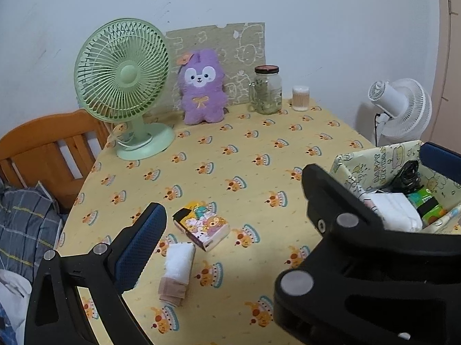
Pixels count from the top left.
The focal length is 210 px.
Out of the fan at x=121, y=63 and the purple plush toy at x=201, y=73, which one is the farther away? the purple plush toy
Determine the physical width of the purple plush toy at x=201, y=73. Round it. 12 cm
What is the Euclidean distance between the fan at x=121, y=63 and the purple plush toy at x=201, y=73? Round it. 27 cm
